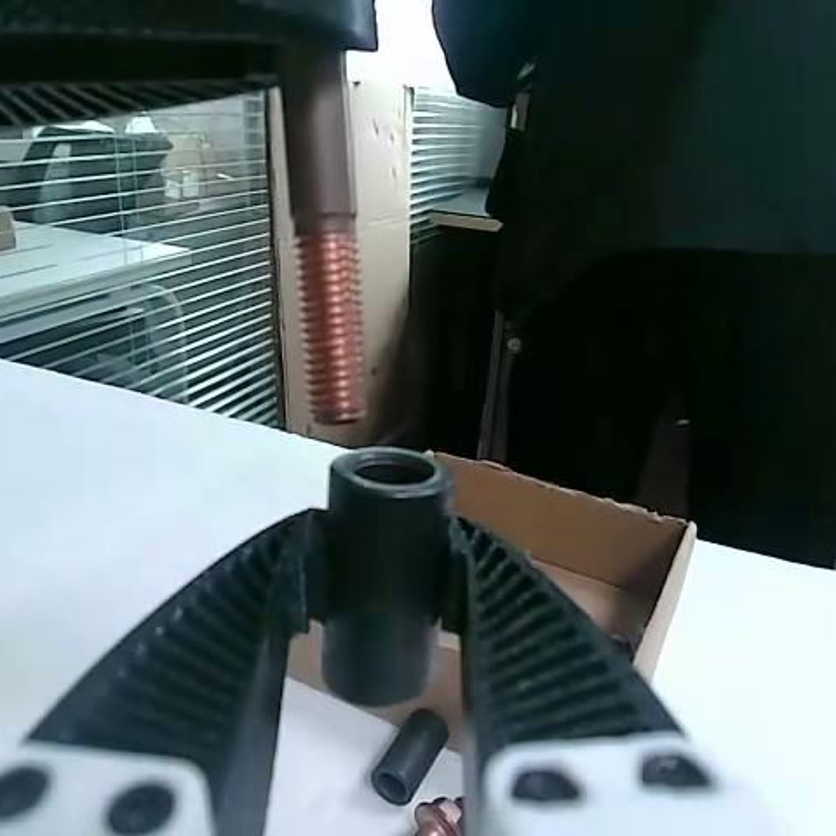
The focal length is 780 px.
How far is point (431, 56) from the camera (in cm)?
137.7
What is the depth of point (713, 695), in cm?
36.0
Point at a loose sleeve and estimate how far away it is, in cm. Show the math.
Position in the image: (410, 758)
Edge pixels: (384, 798), (436, 713)
Size in the image = √((436 - 384)² + (798 - 713)²) = 100 px
Physical size ≈ 3.8 cm
Distance = focal length × physical size / size in the image = 780 × 3.8 / 100 = 29.6 cm
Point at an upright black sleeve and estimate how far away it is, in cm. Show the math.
Position in the image: (387, 601)
Edge pixels: (373, 707), (397, 448)
Size in the image = √((397 - 373)² + (707 - 448)²) = 260 px
Physical size ≈ 4.5 cm
Distance = focal length × physical size / size in the image = 780 × 4.5 / 260 = 13.5 cm
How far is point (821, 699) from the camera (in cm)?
36.1
